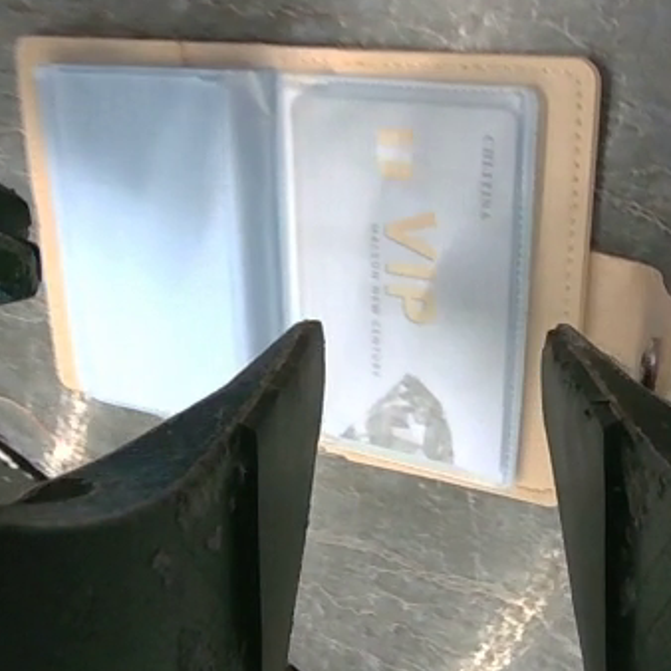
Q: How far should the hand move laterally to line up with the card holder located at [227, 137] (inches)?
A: 1.9 inches left, approximately.
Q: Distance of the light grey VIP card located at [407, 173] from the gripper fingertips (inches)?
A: Distance is 1.6 inches.
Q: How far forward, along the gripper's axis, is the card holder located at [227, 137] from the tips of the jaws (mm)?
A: It's 58 millimeters.
